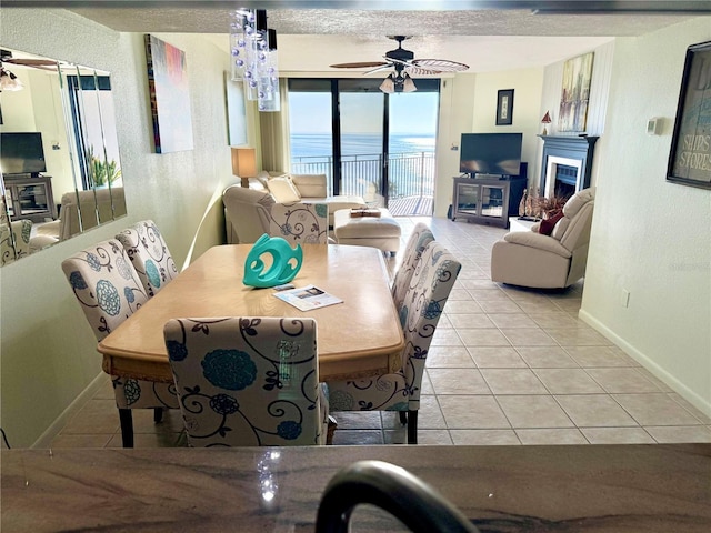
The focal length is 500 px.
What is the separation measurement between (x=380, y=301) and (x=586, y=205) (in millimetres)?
3095

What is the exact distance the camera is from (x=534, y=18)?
2.64 m

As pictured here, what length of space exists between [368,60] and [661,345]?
5.06 m

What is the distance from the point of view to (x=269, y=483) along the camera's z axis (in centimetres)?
73

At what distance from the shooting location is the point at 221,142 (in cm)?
581

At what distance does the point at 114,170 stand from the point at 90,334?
39.8 inches

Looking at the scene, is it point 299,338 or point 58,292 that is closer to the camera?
point 299,338

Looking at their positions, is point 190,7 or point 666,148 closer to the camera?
point 190,7

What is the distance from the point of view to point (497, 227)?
7770mm

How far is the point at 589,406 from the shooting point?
274 centimetres

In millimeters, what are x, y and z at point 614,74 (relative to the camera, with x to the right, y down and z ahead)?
(1838, -1358, 3508)

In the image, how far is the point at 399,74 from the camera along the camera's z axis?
5141 mm

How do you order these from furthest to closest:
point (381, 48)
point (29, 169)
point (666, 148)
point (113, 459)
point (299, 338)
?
point (381, 48)
point (666, 148)
point (29, 169)
point (299, 338)
point (113, 459)

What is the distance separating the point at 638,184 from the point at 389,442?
236 centimetres

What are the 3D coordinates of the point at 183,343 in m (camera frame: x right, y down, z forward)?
(-0.42, 0.19, 1.21)

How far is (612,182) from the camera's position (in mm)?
3584

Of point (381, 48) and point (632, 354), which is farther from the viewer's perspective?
point (381, 48)

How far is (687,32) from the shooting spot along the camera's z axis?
277cm

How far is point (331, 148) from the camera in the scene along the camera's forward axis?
8445 mm

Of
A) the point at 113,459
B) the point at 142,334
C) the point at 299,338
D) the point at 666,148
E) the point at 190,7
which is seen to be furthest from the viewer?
the point at 666,148

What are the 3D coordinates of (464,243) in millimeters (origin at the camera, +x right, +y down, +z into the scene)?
(1477, -307, 6684)

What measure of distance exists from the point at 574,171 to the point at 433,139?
9.00 ft

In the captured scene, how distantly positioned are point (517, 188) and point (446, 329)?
183 inches
